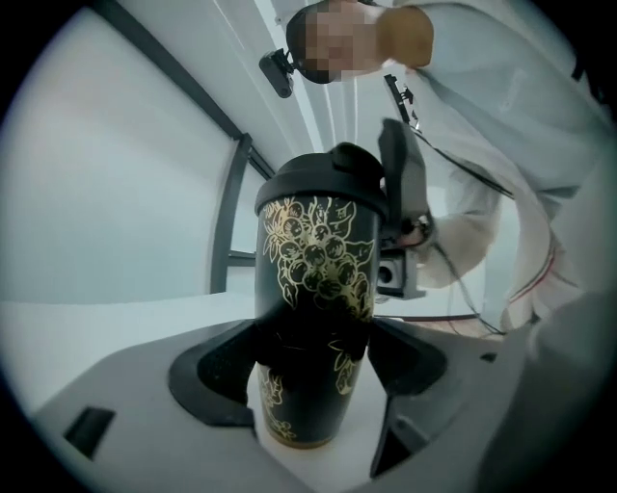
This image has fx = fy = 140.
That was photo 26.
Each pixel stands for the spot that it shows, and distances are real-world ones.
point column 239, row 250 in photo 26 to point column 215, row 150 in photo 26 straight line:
74.9 cm
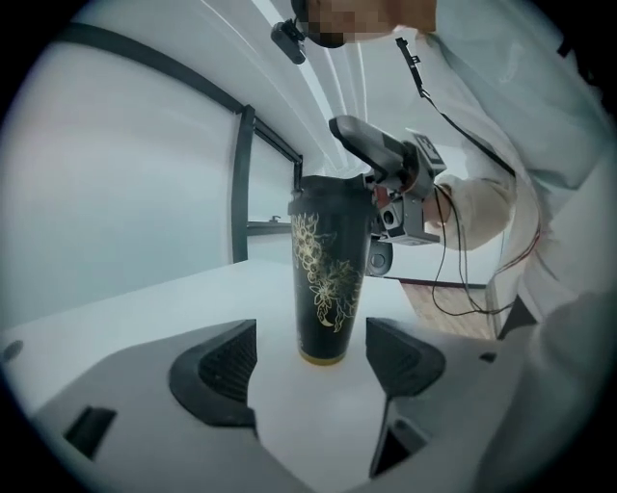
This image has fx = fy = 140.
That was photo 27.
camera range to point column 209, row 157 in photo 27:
69.1 cm
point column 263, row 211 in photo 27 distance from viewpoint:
125.1 cm
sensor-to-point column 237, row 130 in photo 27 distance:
81.1 cm
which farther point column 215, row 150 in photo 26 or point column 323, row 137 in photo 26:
Point column 323, row 137 in photo 26
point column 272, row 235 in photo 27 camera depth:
141.3 cm
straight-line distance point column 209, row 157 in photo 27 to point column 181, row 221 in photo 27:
43.0 cm
